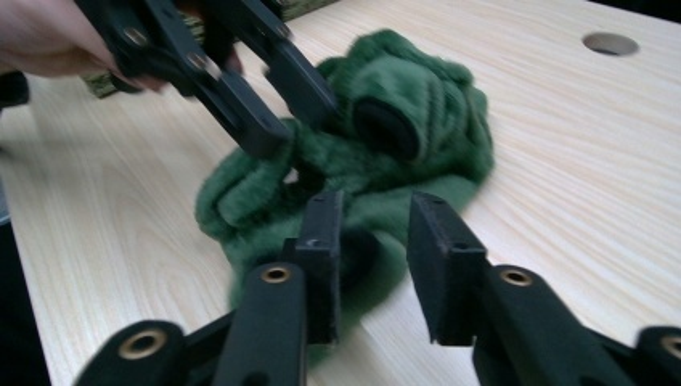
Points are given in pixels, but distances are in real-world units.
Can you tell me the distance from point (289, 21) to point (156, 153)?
0.246 metres

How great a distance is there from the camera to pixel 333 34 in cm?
40.1

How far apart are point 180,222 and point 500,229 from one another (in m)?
0.212

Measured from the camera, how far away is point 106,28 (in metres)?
0.136

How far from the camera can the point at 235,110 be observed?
0.149 metres

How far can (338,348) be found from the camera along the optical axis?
0.180 meters

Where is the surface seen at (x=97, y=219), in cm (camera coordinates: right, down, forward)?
(-17.4, 1.9, 24.8)

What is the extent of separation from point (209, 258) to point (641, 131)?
32.9 cm

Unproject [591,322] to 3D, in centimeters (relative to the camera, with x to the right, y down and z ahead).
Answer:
(13.1, 6.7, 18.0)

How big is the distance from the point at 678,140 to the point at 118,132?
0.453 metres

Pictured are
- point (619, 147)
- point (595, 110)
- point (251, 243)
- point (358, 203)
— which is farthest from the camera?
point (595, 110)

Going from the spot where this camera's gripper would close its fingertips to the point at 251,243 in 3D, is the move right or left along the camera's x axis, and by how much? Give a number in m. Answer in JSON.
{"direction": "left", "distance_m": 0.057}

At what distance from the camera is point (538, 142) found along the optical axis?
26.6 cm

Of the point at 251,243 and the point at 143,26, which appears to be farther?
the point at 251,243

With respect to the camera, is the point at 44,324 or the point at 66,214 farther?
the point at 66,214

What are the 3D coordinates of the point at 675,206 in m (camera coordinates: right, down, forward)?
(0.213, 0.009, 0.220)

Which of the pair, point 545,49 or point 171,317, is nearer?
point 171,317

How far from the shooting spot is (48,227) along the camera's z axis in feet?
0.811

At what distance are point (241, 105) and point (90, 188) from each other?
200 mm

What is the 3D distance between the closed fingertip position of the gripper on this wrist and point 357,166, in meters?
0.102

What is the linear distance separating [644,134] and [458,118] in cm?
17.0

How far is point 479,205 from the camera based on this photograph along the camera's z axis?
0.232 m

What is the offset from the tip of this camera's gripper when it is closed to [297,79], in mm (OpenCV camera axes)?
(-30, -64, 64)

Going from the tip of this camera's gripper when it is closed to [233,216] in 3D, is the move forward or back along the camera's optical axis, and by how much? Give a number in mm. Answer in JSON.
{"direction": "forward", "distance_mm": 72}

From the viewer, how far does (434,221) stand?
0.085 meters

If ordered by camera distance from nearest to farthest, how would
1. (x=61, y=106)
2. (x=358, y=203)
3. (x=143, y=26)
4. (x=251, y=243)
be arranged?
(x=143, y=26) < (x=251, y=243) < (x=358, y=203) < (x=61, y=106)

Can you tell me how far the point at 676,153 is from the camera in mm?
248
